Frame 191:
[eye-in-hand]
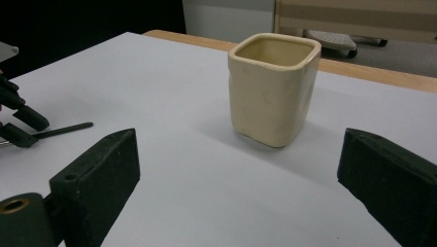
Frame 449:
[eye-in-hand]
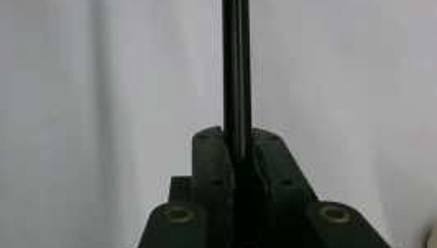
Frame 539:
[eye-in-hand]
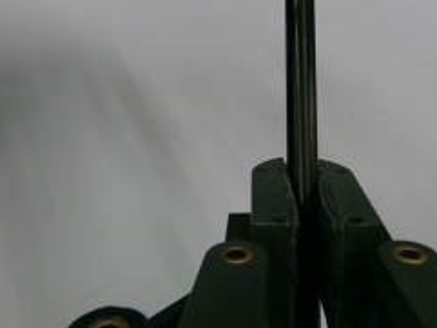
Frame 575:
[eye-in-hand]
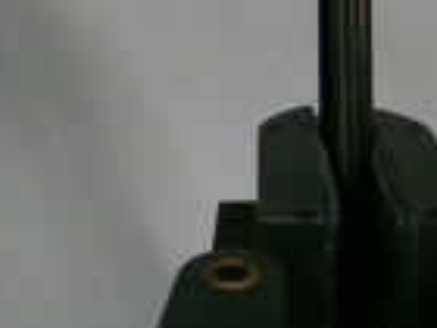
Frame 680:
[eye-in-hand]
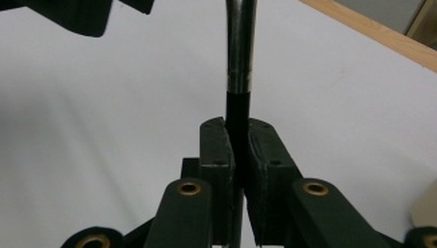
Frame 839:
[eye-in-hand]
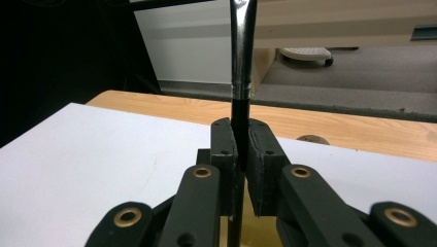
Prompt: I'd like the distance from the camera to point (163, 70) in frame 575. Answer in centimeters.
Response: 23

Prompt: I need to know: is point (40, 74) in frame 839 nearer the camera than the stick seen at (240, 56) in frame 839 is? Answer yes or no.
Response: No.

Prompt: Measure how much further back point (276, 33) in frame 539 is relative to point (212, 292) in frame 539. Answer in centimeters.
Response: 26

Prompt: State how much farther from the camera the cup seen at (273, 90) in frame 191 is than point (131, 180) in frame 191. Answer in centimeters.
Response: 12

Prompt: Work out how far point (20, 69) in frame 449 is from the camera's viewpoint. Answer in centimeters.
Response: 16

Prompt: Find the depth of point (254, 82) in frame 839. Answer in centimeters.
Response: 153

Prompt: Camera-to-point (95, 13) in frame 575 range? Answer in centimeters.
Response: 25

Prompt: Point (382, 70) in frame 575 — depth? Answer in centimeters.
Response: 24

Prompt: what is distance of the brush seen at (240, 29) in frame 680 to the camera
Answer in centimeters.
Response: 7

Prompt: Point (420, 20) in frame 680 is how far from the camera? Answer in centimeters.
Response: 127

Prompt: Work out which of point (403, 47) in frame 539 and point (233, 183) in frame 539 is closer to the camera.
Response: point (233, 183) in frame 539

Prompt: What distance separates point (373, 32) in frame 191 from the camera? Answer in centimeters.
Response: 118

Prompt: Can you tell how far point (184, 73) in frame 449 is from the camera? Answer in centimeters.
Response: 19

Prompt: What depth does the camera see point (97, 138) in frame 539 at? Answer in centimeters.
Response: 24

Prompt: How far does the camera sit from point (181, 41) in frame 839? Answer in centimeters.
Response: 150

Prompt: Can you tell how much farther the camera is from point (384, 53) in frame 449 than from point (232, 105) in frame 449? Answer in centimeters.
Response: 17

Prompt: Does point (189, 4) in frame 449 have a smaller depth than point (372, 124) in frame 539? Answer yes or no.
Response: Yes.

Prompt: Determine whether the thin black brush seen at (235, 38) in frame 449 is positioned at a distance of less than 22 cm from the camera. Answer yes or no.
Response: Yes.

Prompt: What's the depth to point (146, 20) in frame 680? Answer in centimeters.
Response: 41

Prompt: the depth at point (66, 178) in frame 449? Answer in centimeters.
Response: 15

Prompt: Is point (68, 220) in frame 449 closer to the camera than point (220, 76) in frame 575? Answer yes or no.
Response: Yes.

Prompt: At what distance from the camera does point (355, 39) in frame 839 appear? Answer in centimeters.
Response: 111

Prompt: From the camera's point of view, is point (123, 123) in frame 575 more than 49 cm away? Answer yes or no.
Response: No.

